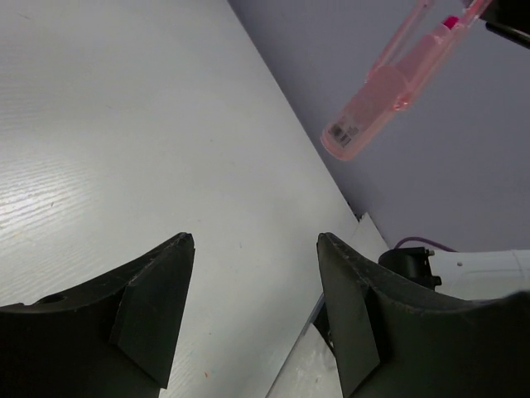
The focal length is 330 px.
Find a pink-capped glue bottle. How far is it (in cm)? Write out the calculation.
Location: (392, 84)
Endpoints: (377, 68), (411, 102)
Apparent size = √((411 − 377)² + (102 − 68)²) = 48 px
True size ≈ 2.3 cm
Distance from the camera = focal length × true size ÷ apparent size = 330 × 2.3 ÷ 48 = 15.8 cm
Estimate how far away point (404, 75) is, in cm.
14.4
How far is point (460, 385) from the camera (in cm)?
4.6
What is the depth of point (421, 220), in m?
0.725
